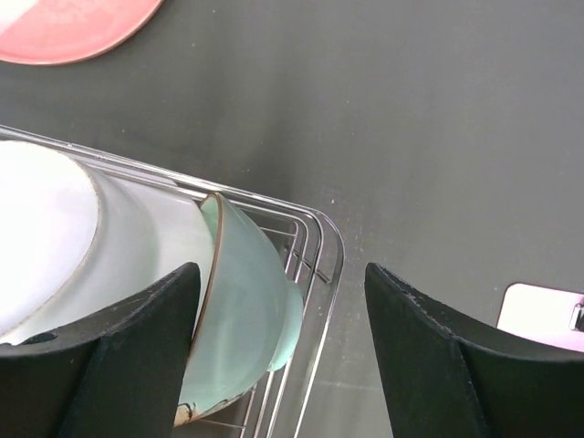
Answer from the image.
Which lies at a shorter distance from the camera: the spot at 562,232 or the spot at 507,339?
spot at 507,339
What's the distance between the spot at 74,315 and the spot at 385,26? Report lengths in centimetres. Just the number.
26.3
In this photo, does the spot at 274,117 lie less than 10 cm from the point the shot was taken from? Answer yes or no.
no
